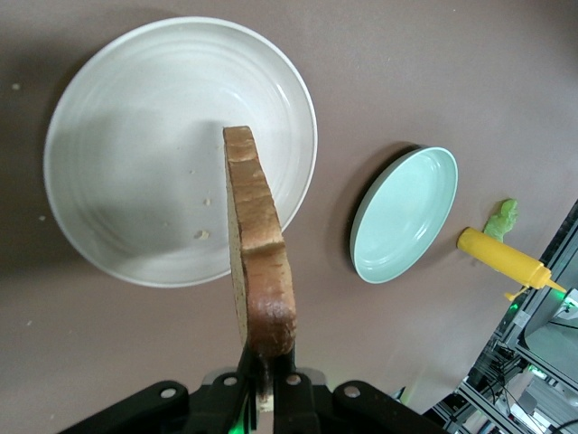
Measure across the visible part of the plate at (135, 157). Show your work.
Physical size ≈ 19.7 cm
Opposite edges: (67, 237), (290, 62)
Apparent size = sqrt((290 - 67)^2 + (237 - 62)^2) = 283 px
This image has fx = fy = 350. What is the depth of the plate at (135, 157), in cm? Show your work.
Distance from the camera = focal length * physical size / apparent size = 350 * 19.7 / 283 = 24.4 cm
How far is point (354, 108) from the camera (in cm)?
35.0
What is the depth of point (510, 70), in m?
0.497
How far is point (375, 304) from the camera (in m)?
0.584
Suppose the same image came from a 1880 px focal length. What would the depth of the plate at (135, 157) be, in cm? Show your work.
Distance from the camera = focal length * physical size / apparent size = 1880 * 19.7 / 283 = 130.9 cm
